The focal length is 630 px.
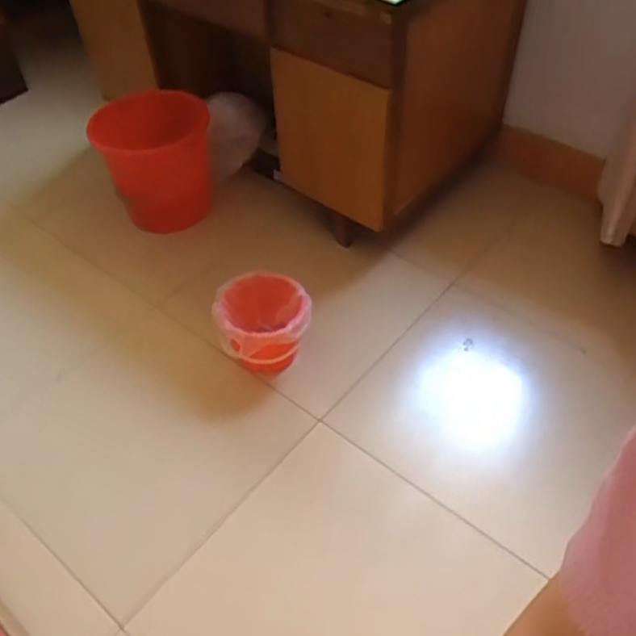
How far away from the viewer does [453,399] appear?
169.4 cm

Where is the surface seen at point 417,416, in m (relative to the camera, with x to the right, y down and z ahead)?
(0.264, 0.262, 1.682)

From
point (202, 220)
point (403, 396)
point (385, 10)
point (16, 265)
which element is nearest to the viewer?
point (385, 10)

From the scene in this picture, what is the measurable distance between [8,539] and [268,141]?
4.208 ft

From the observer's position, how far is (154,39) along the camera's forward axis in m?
1.797

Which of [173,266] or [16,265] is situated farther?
[16,265]

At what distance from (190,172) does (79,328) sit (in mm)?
532

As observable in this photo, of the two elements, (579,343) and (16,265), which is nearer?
(579,343)

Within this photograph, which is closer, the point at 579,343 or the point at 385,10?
the point at 385,10

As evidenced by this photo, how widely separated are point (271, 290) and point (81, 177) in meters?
0.837

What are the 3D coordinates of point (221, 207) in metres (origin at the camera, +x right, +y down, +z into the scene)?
(-0.280, -0.322, 1.843)

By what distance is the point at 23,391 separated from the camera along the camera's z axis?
1.709 metres

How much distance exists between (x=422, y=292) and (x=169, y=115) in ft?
2.827

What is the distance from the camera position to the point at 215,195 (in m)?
1.833

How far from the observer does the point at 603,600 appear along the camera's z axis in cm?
27.5

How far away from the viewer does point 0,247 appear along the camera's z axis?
208.4 cm

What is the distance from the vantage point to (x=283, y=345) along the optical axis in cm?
154.7

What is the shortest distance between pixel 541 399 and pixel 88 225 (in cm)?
143.6

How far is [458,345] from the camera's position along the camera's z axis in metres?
1.698

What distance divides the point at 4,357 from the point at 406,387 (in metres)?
1.080

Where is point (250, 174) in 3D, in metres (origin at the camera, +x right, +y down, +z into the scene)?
(-0.201, -0.428, 1.895)

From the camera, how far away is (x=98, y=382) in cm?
176.6

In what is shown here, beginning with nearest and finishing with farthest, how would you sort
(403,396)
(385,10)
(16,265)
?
(385,10) → (403,396) → (16,265)
